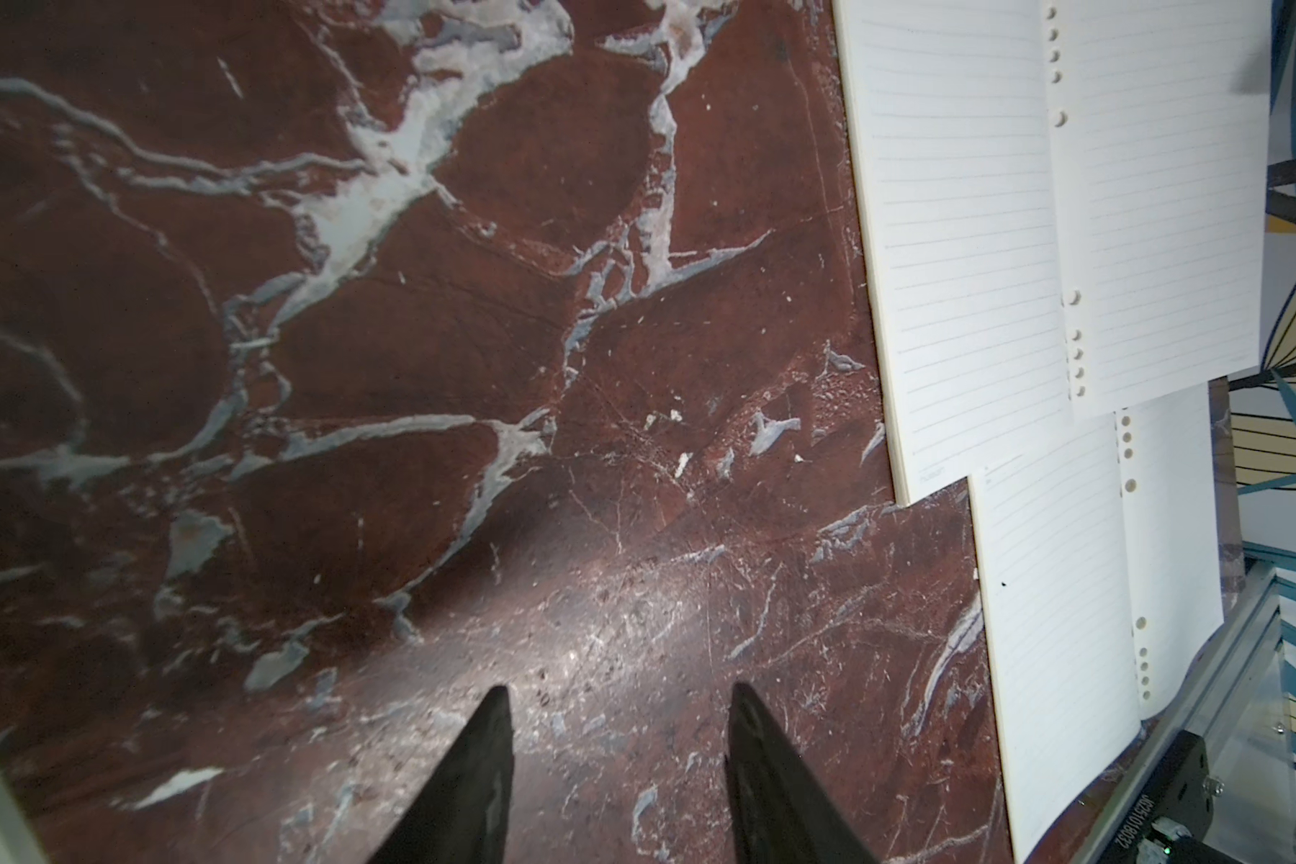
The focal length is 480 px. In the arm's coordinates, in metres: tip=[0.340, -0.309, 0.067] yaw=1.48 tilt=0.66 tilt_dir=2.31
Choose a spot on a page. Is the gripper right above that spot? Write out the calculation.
Page: at (939, 64)
Where the gripper would land: (538, 618)
Error right in the picture: about 0.180 m
Error up in the picture: about 0.199 m
Picture right, in the arm's axes = (cos(yaw), sin(yaw)) = (cos(1.48), sin(1.48)) = (0.091, 0.996)
Picture up, in the arm's axes = (-sin(yaw), cos(yaw)) = (-0.996, 0.091)
Move = error right * picture right + error up * picture up = 0.180 * (0.091, 0.996) + 0.199 * (-0.996, 0.091) = (-0.182, 0.197) m
Target = tip + move = (0.340, -0.309) + (-0.182, 0.197) = (0.158, -0.112) m
Length of the move = sqrt((-0.182)^2 + 0.197^2) = 0.268 m
Lined up (within 0.02 m)? 0.268 >= 0.02, so no
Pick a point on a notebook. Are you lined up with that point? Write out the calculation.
Notebook: at (1059, 133)
Where the gripper would land: (538, 618)
Error right in the picture: about 0.279 m
Error up in the picture: about 0.195 m
Picture right, in the arm's axes = (cos(yaw), sin(yaw)) = (cos(1.48), sin(1.48)) = (0.091, 0.996)
Picture up, in the arm's axes = (-sin(yaw), cos(yaw)) = (-0.996, 0.091)
Move = error right * picture right + error up * picture up = 0.279 * (0.091, 0.996) + 0.195 * (-0.996, 0.091) = (-0.169, 0.296) m
Target = tip + move = (0.340, -0.309) + (-0.169, 0.296) = (0.171, -0.013) m
Length of the move = sqrt((-0.169)^2 + 0.296^2) = 0.341 m
Lined up (within 0.02 m)? 0.341 >= 0.02, so no
